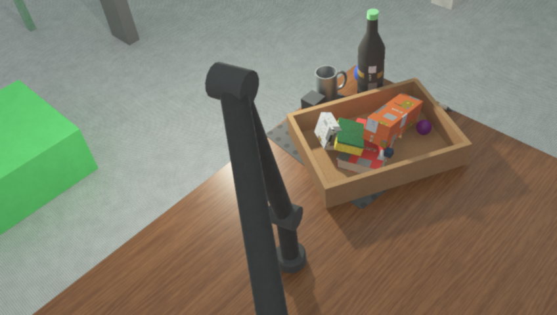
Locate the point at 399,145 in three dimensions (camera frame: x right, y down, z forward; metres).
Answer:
(0.335, -0.034, 1.524)

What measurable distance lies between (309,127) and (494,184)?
522 mm

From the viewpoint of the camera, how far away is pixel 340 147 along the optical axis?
1.430 metres

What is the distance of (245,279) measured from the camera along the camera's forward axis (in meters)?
1.279

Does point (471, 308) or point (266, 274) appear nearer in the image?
point (266, 274)

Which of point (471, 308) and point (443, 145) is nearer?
point (471, 308)

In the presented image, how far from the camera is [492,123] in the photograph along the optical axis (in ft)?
8.064

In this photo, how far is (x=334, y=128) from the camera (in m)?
1.455

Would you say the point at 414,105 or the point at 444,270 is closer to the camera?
the point at 444,270

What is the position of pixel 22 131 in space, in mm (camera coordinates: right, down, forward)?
(-1083, -110, 2330)

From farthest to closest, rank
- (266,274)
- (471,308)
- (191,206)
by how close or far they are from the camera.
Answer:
1. (191,206)
2. (471,308)
3. (266,274)

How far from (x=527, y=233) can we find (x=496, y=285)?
0.171 m

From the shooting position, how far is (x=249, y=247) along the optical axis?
73.9 centimetres

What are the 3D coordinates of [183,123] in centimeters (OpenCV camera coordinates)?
(-45.6, -16.2, 265.0)

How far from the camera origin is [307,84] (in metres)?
2.770

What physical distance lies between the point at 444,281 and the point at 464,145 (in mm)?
369

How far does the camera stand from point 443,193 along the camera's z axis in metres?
1.399

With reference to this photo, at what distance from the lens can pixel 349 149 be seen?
1430 millimetres

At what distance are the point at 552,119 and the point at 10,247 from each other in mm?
2361

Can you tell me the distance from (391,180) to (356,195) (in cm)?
9.7

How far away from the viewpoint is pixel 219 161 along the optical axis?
2451mm

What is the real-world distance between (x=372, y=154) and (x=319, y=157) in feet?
0.486

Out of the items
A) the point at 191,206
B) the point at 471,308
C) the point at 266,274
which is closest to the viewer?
the point at 266,274
